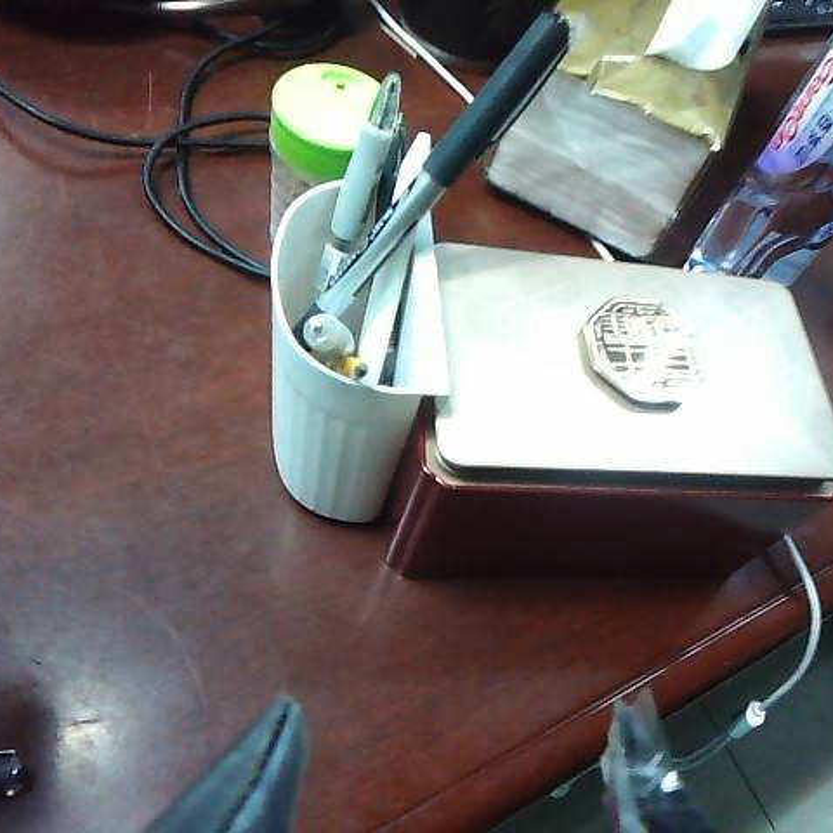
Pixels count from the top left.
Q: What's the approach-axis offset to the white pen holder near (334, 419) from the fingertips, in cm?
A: 14.7cm.
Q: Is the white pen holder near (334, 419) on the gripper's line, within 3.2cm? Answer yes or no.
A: No.
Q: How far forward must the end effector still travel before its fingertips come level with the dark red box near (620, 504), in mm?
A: 152mm.
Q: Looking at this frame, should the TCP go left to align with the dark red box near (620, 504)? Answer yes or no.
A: No.
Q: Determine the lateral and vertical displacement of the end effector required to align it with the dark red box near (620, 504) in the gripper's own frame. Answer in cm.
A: 3.8cm right, 8.5cm down.
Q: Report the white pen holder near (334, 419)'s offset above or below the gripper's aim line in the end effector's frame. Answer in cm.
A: 4.9cm down.
